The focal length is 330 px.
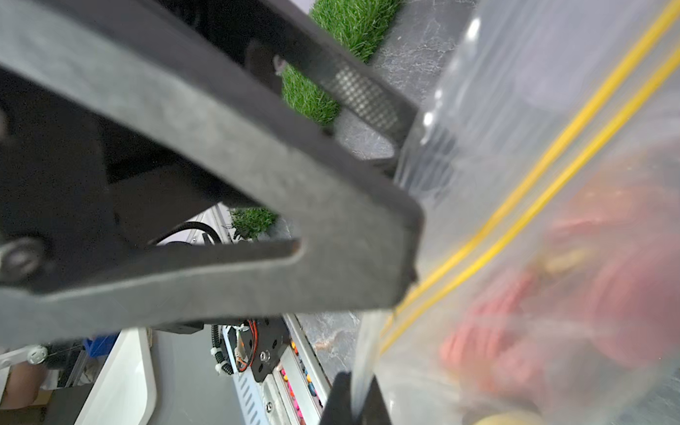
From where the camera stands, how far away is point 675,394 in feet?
0.521

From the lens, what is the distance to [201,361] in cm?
53.0

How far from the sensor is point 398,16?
1.276 ft

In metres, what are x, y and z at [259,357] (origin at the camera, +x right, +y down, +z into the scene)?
(-0.096, 0.163, 0.406)

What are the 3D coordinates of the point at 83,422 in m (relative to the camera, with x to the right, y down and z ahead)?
(-0.613, 0.469, 0.819)

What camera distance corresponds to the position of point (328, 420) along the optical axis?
0.246 feet

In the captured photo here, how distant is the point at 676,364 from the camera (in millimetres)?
162

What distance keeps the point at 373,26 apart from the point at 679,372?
38.3 cm

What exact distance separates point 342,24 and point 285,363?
387 mm

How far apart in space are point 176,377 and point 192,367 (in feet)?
0.213

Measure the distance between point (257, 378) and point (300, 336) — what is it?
0.262ft

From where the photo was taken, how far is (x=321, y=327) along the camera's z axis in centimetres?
35.6

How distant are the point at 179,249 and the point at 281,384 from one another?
1.137 ft

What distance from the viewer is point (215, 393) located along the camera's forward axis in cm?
47.4

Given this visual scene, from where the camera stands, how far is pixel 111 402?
2.403 feet

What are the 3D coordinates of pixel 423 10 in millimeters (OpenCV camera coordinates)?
(93, -210, 360)

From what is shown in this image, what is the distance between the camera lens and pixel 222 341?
0.486 m
